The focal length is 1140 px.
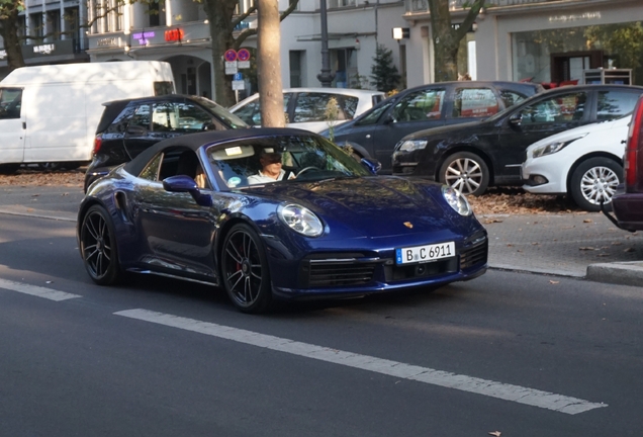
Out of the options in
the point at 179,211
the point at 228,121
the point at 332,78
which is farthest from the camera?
the point at 332,78

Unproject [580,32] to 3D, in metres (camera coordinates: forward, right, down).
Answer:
(35.22, 7.98, -5.71)

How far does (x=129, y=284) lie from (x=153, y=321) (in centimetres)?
197

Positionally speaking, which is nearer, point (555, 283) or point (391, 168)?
point (555, 283)

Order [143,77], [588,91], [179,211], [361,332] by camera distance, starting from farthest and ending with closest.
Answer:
[143,77] > [588,91] > [179,211] > [361,332]

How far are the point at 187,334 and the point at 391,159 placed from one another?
32.0 ft

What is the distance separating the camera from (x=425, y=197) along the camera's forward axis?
8.41 metres

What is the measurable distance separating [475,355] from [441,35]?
58.5 ft

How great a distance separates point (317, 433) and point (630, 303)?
372cm

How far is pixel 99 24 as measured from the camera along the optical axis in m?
57.4

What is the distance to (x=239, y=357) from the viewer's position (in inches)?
272

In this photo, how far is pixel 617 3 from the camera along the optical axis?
3388 cm

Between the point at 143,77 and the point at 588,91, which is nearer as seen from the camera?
the point at 588,91

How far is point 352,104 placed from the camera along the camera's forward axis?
20.5 meters

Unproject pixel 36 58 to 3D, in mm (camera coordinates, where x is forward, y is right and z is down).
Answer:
(61250, -15233, -8577)

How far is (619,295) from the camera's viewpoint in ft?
28.0

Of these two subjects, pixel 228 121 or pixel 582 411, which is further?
pixel 228 121

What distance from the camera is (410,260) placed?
25.7 ft

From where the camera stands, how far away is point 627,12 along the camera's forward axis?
33.8 metres

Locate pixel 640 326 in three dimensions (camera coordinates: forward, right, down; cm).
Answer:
(738, 206, 69)

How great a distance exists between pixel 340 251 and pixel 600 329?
1.78 meters

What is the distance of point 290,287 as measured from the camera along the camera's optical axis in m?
7.83

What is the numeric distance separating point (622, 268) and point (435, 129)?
7.51 meters
